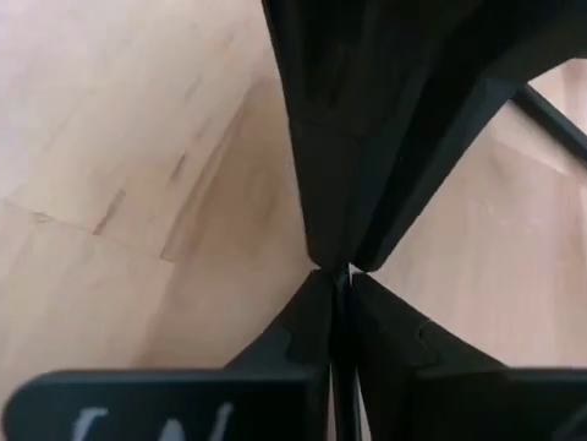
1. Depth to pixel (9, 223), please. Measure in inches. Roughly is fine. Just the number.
3
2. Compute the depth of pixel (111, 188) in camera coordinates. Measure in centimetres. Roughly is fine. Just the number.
10
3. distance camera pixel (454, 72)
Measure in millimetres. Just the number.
68
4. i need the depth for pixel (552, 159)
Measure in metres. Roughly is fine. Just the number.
0.14
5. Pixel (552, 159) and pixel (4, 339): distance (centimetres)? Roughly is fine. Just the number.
17
